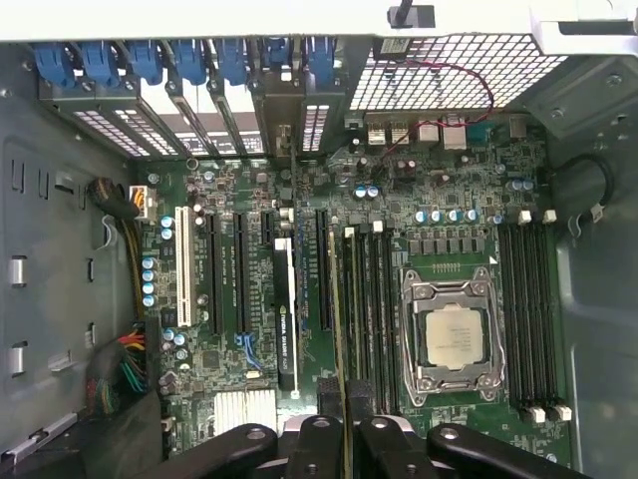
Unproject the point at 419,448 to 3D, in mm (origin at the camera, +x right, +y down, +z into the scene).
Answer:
(29, 57, 110)

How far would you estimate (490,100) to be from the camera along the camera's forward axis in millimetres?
257

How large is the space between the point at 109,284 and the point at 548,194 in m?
0.34

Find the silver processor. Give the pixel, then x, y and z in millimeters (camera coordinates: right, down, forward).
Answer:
(454, 334), at (103, 67, 297)

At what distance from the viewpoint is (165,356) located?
290mm

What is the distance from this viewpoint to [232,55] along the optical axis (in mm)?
176

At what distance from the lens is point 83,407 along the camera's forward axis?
21.7cm

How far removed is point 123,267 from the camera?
278 mm

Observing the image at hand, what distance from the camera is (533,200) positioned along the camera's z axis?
31.6 centimetres

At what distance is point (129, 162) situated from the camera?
0.29 meters

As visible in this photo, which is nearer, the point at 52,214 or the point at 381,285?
the point at 52,214

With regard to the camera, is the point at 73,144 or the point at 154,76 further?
the point at 73,144

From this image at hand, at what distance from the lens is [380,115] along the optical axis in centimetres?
27.8

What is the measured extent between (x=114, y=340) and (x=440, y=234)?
24.1 cm

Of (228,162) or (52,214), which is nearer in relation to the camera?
(52,214)

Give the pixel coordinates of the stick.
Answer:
(337, 300)

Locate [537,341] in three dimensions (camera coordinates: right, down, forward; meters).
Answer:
(0.172, 0.075, 0.306)

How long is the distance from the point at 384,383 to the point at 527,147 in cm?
22.1

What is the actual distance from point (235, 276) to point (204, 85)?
141 mm
